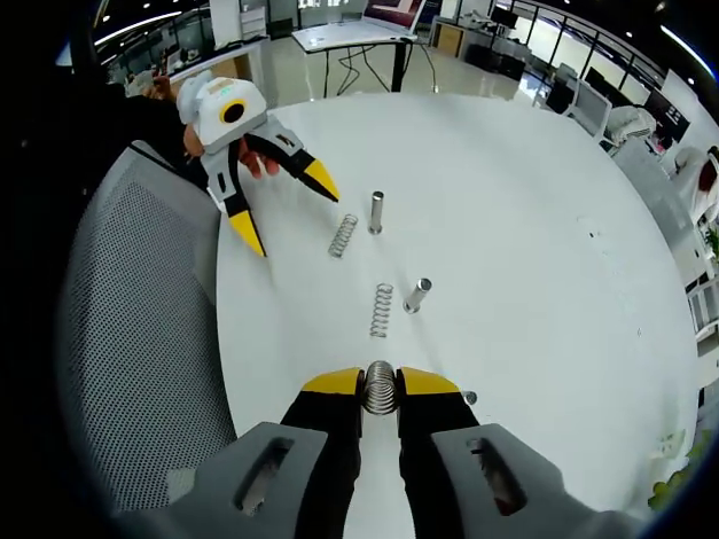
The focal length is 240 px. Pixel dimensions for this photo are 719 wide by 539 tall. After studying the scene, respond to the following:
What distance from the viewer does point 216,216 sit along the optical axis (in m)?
0.312

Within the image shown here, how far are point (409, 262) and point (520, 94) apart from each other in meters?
4.045

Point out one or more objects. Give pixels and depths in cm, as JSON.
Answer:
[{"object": "held spring", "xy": [380, 387], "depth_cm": 10.4}]

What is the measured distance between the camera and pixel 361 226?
0.945 ft

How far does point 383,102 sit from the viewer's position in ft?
1.477

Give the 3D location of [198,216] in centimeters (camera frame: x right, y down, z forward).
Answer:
(-22.9, -7.4, 28.4)

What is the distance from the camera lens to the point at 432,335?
8.92 inches

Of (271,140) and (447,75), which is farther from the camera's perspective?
(447,75)

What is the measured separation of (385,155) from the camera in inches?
13.89

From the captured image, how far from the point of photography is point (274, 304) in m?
0.244

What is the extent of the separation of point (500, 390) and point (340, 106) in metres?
0.573

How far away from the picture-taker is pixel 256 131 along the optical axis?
0.211 m

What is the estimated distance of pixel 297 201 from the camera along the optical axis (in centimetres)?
30.9

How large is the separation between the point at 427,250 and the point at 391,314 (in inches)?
3.46

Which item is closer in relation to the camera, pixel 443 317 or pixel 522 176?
pixel 443 317

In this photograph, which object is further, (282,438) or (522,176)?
(522,176)

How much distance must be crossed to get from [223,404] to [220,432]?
0.121 ft

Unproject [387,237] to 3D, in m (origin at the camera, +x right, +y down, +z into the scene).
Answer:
(0.032, -0.037, 0.279)
